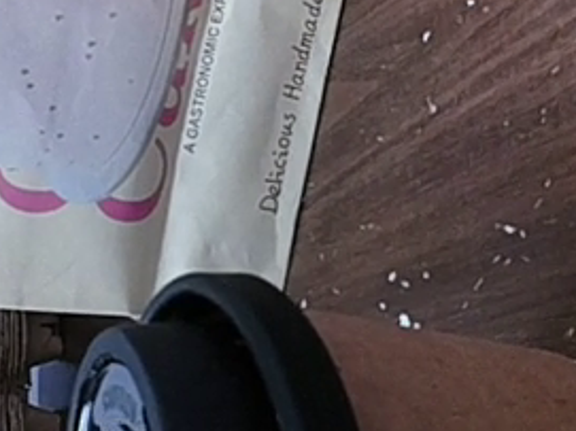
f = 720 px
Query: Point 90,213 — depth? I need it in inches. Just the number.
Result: 9.4
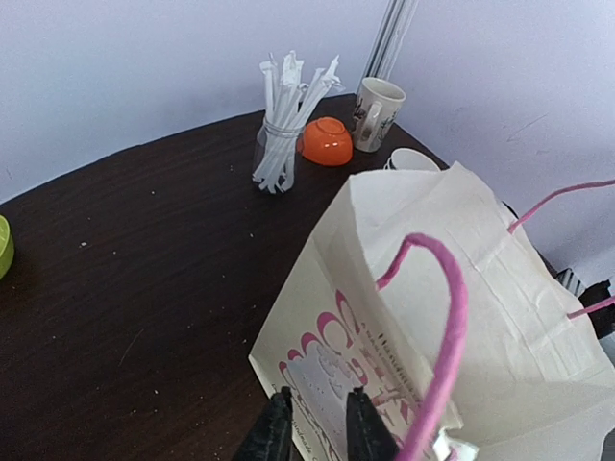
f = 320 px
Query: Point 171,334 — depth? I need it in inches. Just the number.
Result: 13.5
